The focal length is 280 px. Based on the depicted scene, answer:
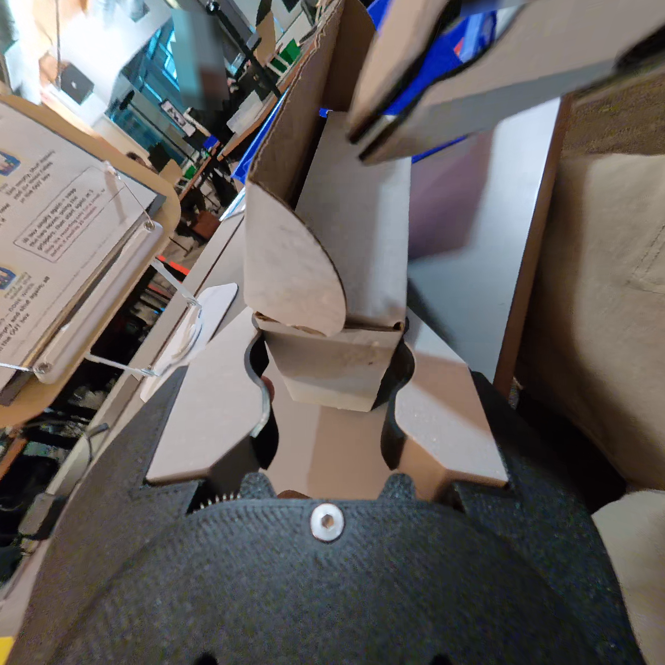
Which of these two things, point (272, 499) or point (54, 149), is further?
point (54, 149)

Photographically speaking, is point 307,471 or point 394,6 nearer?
point 394,6

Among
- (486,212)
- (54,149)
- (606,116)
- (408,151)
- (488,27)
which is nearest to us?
(408,151)

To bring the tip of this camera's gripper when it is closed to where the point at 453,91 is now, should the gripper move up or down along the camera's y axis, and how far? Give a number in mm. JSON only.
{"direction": "up", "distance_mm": 50}

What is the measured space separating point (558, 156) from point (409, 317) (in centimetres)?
20.7

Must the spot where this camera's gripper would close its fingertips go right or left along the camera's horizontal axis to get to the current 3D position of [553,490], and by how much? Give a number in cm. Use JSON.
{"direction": "right", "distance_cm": 4.7}

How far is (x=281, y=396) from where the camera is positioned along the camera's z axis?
9.83 inches

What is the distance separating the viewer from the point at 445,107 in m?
0.077

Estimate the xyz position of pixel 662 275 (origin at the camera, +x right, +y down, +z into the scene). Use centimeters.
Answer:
(20.6, -3.5, 17.4)

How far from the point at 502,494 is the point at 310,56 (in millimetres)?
159

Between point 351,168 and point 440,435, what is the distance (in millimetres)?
121

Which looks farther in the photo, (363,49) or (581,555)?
(363,49)

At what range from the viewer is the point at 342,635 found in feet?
0.127

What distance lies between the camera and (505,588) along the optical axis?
0.140 feet

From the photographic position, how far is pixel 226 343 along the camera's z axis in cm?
10.2

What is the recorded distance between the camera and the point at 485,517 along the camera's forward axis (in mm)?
54

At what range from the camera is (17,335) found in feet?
0.934

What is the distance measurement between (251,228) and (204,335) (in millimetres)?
397

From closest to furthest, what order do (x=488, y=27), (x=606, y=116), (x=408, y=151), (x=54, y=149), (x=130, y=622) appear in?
1. (x=130, y=622)
2. (x=408, y=151)
3. (x=488, y=27)
4. (x=54, y=149)
5. (x=606, y=116)

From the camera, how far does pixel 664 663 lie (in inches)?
4.61

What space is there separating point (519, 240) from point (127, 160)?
0.455 meters

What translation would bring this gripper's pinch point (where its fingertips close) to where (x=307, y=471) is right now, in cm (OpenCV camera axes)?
(-1.7, 11.0, 3.8)

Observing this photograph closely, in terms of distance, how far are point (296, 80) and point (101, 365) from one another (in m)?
2.414

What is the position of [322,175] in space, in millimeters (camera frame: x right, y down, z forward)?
(-5, -72, 128)

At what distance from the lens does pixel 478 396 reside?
81mm

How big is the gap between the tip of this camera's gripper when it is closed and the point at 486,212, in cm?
14.5

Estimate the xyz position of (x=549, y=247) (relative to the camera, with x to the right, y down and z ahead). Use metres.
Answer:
(0.177, -0.069, 0.227)
